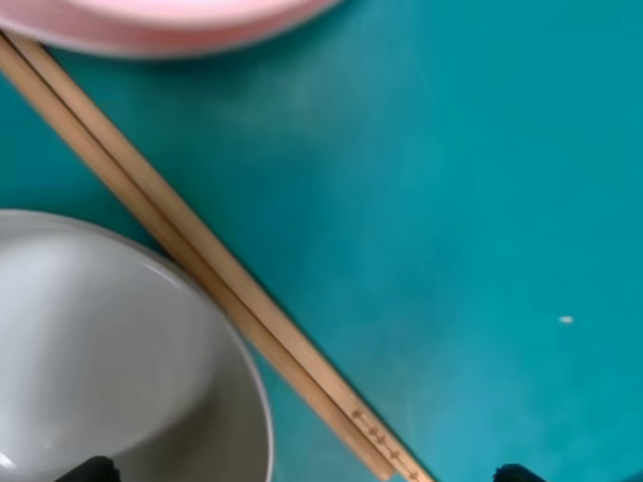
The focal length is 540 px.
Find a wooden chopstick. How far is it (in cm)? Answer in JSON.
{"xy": [227, 280], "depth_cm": 17.3}
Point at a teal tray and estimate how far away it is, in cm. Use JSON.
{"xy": [497, 180], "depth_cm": 17.6}
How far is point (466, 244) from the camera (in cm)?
18.1
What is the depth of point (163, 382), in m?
0.183
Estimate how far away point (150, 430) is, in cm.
18.7
